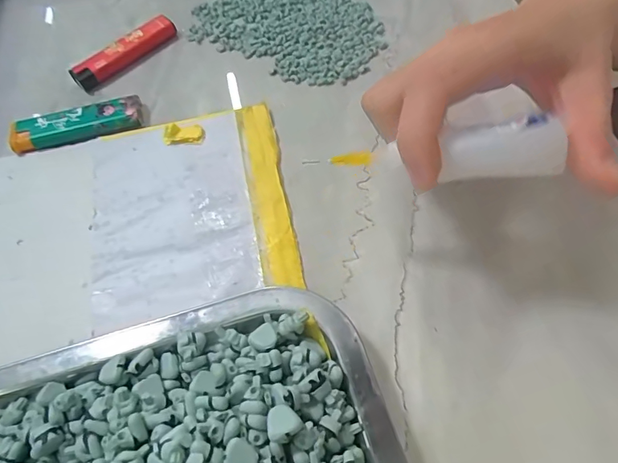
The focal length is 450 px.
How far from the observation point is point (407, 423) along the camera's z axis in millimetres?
199

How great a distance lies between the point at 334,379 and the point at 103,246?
0.477ft

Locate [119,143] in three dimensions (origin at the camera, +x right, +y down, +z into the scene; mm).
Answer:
(-119, -56, 283)

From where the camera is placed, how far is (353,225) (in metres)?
0.248

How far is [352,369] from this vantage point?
0.193 meters

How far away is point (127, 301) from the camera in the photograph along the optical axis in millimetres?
229

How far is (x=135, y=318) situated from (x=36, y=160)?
137 mm

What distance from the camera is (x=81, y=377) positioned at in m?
0.202

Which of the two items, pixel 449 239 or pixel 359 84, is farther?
pixel 359 84

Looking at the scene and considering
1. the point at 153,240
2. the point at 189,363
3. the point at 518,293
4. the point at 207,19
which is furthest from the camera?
the point at 207,19

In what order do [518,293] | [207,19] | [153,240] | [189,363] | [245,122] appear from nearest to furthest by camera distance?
[189,363]
[518,293]
[153,240]
[245,122]
[207,19]

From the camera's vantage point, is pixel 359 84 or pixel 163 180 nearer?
pixel 163 180

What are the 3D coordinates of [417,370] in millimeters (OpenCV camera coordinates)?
(50, 65, 210)

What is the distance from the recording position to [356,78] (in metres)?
0.301

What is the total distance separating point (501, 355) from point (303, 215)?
12.1cm

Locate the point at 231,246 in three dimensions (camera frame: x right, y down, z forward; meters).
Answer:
(-0.042, 0.008, 0.243)

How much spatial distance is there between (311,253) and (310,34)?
0.170 meters

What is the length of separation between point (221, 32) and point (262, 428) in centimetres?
27.7

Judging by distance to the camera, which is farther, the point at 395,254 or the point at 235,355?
the point at 395,254

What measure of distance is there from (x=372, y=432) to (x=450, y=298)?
0.254ft

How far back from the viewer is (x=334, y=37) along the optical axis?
31.9cm

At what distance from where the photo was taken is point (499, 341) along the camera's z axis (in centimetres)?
21.3

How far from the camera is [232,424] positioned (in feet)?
0.547
